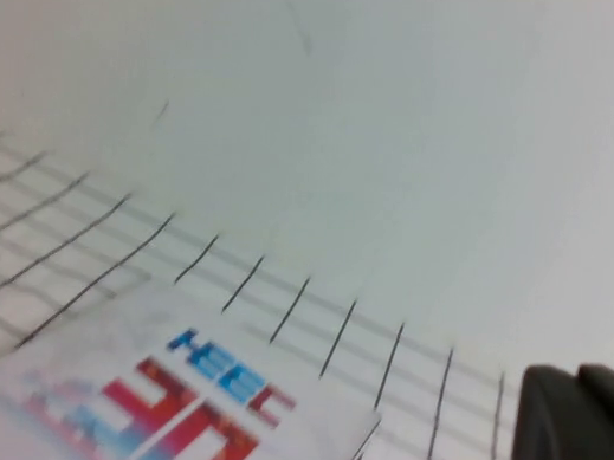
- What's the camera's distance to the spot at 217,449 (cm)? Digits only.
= 44.9
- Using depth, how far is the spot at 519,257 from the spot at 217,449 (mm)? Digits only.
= 288
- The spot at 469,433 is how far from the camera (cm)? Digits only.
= 56.2
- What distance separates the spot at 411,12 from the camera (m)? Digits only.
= 0.512
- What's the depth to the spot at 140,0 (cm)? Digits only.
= 59.1
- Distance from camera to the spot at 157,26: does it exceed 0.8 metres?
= No.
